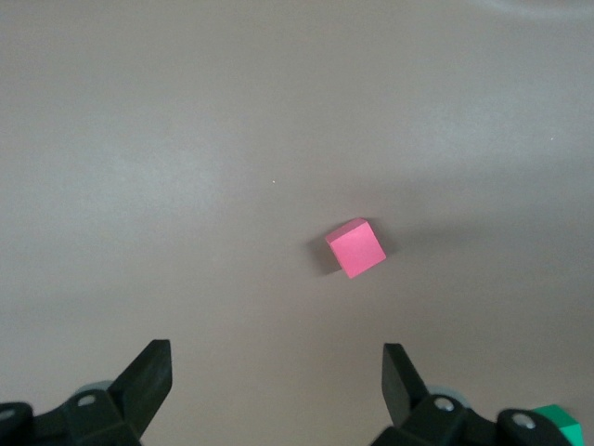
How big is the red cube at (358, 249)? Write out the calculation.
Real size ≈ 7.2 cm
Edges: (343, 225), (369, 268)
Size in the image = sqrt((369 - 343)^2 + (268 - 225)^2) = 50 px
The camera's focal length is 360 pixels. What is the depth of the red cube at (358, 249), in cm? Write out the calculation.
Depth = focal length * real size / size in the image = 360 * 7.2 / 50 = 51.8 cm
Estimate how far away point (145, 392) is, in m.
0.127
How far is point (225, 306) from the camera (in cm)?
56.0
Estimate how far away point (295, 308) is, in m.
0.565
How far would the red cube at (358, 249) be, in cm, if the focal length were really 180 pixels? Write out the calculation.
Depth = focal length * real size / size in the image = 180 * 7.2 / 50 = 25.9 cm
